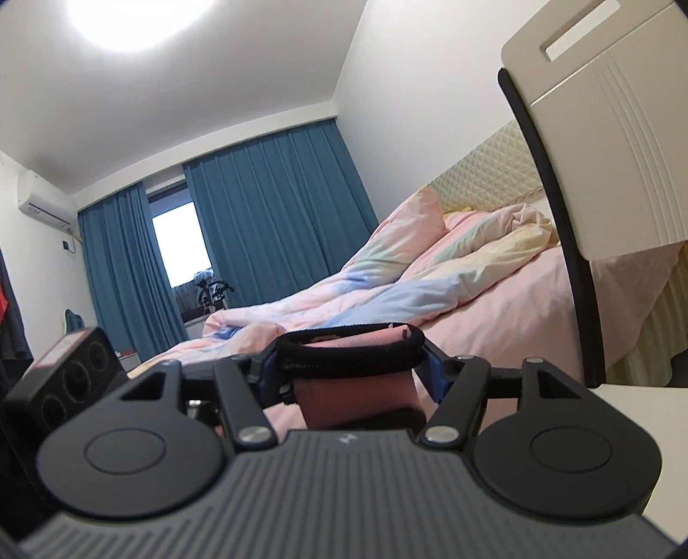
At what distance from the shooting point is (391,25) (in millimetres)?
1815

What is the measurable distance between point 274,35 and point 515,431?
9.292 feet

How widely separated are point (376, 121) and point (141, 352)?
307.7cm

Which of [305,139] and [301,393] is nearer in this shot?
[301,393]

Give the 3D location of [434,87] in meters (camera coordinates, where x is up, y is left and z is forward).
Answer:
(1.125, -0.536, 1.725)

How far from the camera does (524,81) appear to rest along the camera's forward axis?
0.346m

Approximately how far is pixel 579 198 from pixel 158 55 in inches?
104.47

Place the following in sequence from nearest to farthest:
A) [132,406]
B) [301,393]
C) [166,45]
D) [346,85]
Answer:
[132,406] < [301,393] < [166,45] < [346,85]

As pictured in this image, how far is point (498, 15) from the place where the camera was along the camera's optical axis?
1024mm

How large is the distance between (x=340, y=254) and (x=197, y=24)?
243.1 centimetres

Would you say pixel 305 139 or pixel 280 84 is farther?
pixel 305 139

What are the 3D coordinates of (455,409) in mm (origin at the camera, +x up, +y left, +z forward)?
(-32, -24, 65)

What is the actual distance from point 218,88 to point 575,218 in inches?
116.16

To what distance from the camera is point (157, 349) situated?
262.8 centimetres

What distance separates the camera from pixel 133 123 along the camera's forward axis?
2219 mm

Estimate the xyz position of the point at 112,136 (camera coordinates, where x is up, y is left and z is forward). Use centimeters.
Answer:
(121.3, 218.9, 218.9)

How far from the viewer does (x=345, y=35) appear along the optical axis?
7.607ft

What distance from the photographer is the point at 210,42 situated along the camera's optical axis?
1.832 metres

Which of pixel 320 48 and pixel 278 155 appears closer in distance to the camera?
pixel 320 48

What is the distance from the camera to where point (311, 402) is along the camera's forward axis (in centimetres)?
11.6

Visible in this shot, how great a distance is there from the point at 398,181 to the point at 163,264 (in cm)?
237.6

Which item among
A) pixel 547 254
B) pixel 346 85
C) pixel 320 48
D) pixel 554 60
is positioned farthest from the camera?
pixel 346 85

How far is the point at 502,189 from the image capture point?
1374 mm
